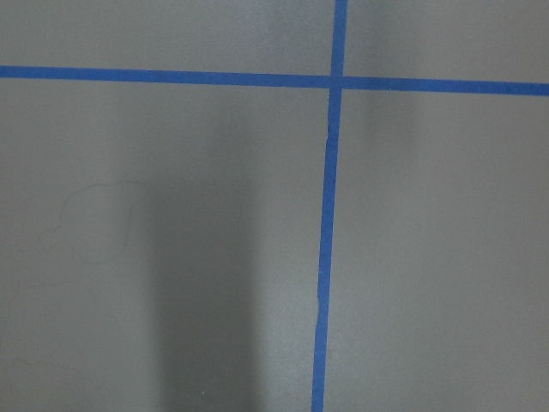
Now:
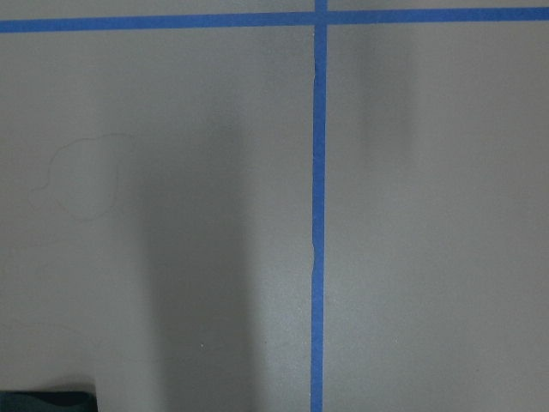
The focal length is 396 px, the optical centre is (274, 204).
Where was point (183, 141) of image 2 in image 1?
[196, 192]
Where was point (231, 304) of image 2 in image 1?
[234, 353]
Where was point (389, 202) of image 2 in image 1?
[395, 261]
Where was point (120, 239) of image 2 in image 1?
[128, 284]
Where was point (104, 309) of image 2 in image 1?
[107, 352]
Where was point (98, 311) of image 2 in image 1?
[101, 354]
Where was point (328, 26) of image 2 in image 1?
[343, 90]
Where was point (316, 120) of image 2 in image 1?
[327, 179]
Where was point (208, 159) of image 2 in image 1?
[219, 210]
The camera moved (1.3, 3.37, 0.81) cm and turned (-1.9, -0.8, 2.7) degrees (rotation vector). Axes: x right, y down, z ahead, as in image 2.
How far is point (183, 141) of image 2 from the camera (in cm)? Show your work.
Match in image 1: (196, 192)
Lens distortion: small
Corrected for the turn = (196, 192) rotated by (1.9, 0.8, -2.7) degrees = (201, 182)
Parallax in y = 182 - 141 = 41 px
Pixels from centre = 182 - 204 = -22 px
Depth = (focal length * move down - pixels from centre * move ahead) / parallax = (396 * 3.37 - (-22) * 0.81) / 41 = (1334.52 - (-17.82)) / 41 = 1352.34 / 41 = 33.0 cm
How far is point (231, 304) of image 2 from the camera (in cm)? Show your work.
Match in image 1: (234, 353)
Lens distortion: small
Corrected for the turn = (234, 353) rotated by (1.9, 0.8, -2.7) degrees = (247, 340)
Parallax in y = 340 - 304 = 36 px
Pixels from centre = 340 - 204 = 136 px
Depth = (focal length * move down - pixels from centre * move ahead) / parallax = (396 * 3.37 - 136 * 0.81) / 36 = (1334.52 - 110.16) / 36 = 1224.36 / 36 = 34.0 cm
